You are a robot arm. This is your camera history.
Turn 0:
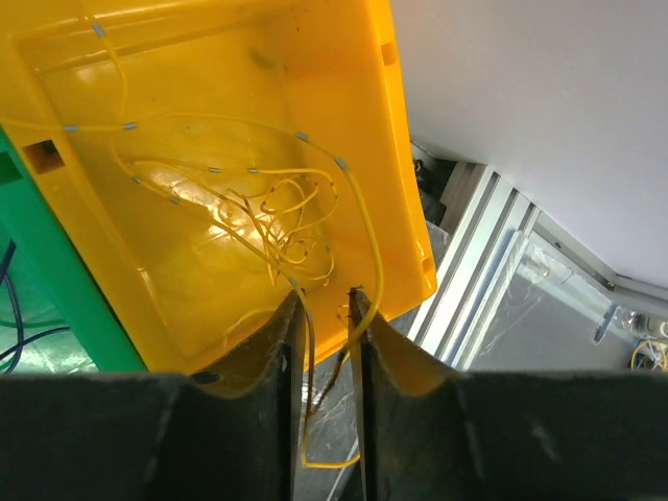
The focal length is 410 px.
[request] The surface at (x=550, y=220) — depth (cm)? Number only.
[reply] 36.3
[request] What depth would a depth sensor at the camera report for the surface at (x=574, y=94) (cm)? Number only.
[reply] 16.5
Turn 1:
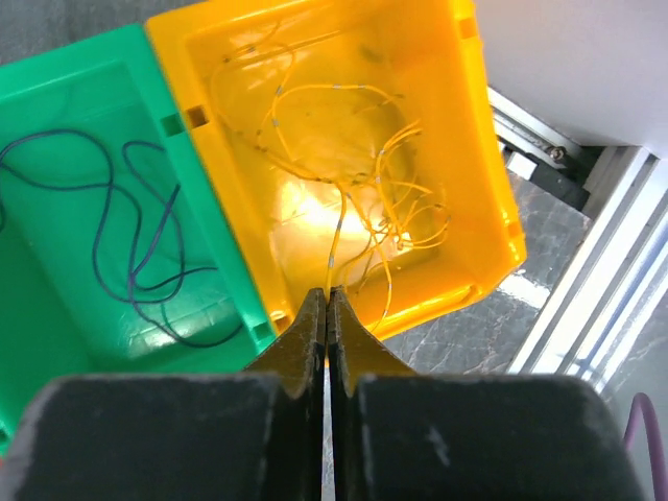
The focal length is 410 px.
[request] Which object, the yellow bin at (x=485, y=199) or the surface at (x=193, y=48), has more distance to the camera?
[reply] yellow bin at (x=485, y=199)
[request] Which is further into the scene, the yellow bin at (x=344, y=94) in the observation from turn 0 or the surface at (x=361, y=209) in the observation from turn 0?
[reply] surface at (x=361, y=209) in the observation from turn 0
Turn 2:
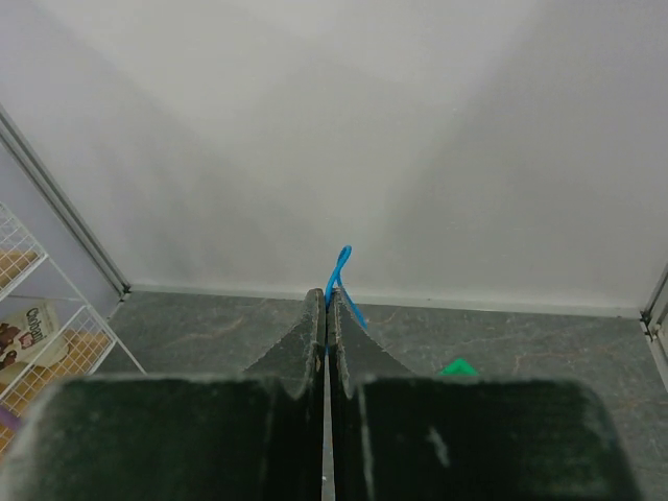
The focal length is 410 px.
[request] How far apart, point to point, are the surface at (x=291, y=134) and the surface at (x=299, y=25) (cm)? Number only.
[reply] 16.7
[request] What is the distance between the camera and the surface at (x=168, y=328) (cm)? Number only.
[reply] 91.6
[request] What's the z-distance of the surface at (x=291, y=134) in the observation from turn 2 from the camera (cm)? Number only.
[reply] 67.8
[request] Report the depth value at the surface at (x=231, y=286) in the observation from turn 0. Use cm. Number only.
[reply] 21.6
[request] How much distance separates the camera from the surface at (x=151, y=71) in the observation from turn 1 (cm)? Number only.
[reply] 14.1
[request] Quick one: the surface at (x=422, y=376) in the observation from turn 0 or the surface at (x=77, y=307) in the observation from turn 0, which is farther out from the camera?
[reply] surface at (x=77, y=307) in the observation from turn 0
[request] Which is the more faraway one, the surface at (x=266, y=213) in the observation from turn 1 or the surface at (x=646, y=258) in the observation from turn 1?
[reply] surface at (x=646, y=258) in the observation from turn 1
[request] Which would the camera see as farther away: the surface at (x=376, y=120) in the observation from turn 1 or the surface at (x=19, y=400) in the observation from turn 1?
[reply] surface at (x=376, y=120) in the observation from turn 1
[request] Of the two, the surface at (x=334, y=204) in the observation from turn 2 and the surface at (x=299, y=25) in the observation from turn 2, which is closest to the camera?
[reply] surface at (x=299, y=25) in the observation from turn 2
